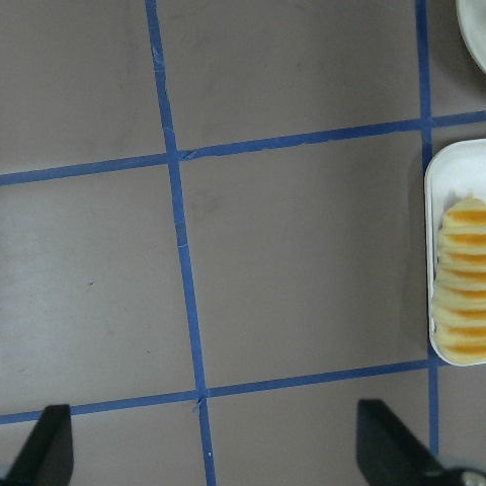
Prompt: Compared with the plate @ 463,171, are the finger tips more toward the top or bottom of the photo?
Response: Bottom

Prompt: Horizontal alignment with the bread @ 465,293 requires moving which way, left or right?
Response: Right

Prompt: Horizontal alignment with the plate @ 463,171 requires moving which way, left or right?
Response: Right

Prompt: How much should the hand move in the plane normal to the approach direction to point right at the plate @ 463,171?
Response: 254 millimeters to the right and 97 millimeters up

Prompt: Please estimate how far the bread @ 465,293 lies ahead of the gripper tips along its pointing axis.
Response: 261 millimeters

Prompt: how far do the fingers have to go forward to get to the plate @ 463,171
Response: 293 millimeters

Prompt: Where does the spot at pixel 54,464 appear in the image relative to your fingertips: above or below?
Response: Below

